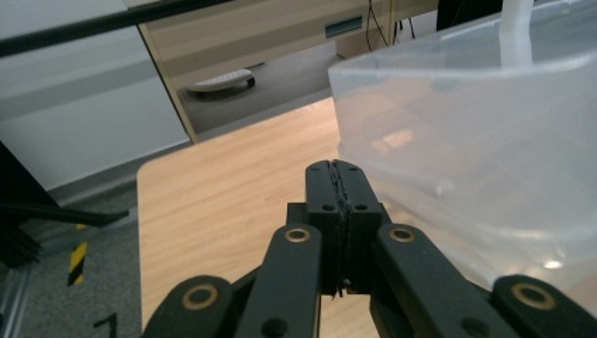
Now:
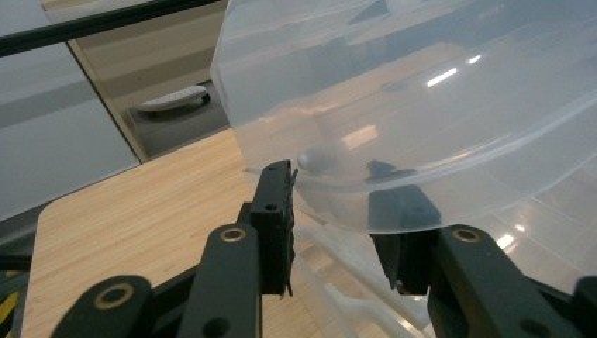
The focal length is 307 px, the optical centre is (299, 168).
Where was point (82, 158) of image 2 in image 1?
[141, 131]
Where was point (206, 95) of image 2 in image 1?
[251, 78]
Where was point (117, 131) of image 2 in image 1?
[172, 108]
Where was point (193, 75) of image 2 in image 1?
[244, 59]
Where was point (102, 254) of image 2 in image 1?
[192, 207]
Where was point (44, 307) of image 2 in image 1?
[153, 242]
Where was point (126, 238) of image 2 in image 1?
[210, 196]
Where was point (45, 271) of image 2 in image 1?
[149, 216]
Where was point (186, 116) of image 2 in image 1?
[232, 97]
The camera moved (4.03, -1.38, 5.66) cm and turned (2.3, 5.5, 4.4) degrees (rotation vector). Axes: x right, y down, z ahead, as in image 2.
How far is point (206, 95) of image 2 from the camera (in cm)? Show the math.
Same point in image 1: (251, 78)
Lens distortion: small
With the camera's turn undone = (251, 78) rotated by (-2.3, -5.5, -4.4) degrees = (215, 95)
Shift in x = 215 - 206 = 9 px, too small to triangulate
Estimated depth ≈ 191.2 cm
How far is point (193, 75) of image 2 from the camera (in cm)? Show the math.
Same point in image 1: (244, 59)
Lens distortion: small
With the camera's turn undone = (244, 59) rotated by (-2.3, -5.5, -4.4) degrees = (206, 76)
Shift in x = 206 - 193 = 13 px
Pixels from centre = 206 - 299 = -93 px
Depth = (focal length * move right - pixels from centre * move ahead) / shift = (307 * 4.03 - (-93) * 5.66) / 13 = (1237.21 - (-526.38)) / 13 = 1763.59 / 13 = 135.7 cm
